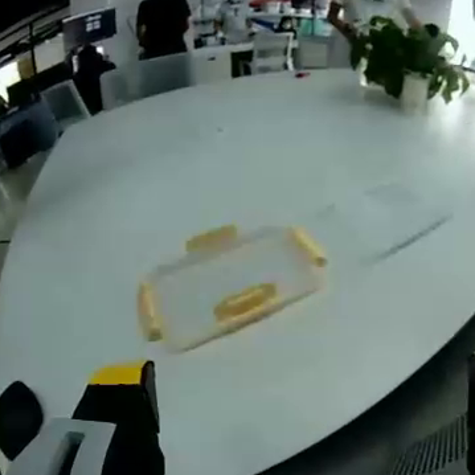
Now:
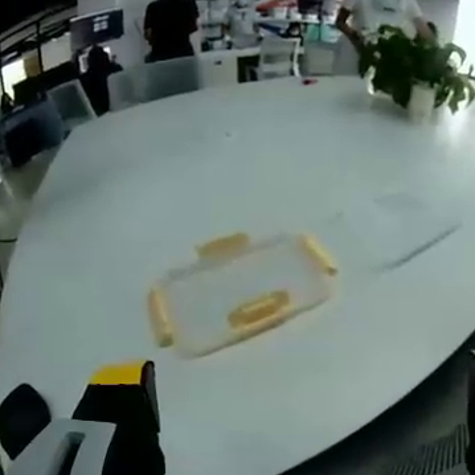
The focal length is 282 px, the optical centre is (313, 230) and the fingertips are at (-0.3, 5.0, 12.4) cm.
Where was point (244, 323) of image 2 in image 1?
[230, 316]
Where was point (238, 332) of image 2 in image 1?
[225, 325]
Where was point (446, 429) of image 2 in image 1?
[442, 420]
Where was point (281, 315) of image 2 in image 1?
[268, 307]
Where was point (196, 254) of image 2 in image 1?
[185, 248]
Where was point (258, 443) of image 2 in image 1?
[247, 436]
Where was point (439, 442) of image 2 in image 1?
[435, 437]
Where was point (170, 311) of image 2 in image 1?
[158, 305]
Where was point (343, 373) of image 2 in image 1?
[333, 365]
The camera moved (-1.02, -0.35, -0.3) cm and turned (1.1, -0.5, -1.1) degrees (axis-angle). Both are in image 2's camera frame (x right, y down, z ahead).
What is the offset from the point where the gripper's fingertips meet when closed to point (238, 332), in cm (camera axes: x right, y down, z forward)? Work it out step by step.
In image 1: (225, 325)
Lens distortion: too large to triangulate
Depth ≈ 23.7 cm
Right of the camera ≈ -6.8 cm
Down from the camera ≈ 9.2 cm
Offset = (right, down, depth) − fingertips = (-6.8, 9.2, 23.7) − (-0.3, 5.0, 12.4) = (-6.5, 4.2, 11.3) cm
Would closing now pinch that exact spot? no
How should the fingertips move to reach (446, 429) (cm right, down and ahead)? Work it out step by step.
In image 1: (442, 420)
Lens distortion: too large to triangulate
Depth ≈ 17.2 cm
Right of the camera ≈ 11.1 cm
Down from the camera ≈ 16.6 cm
Offset = (right, down, depth) − fingertips = (11.1, 16.6, 17.2) − (-0.3, 5.0, 12.4) = (11.4, 11.6, 4.8) cm
Would closing now pinch that exact spot? no
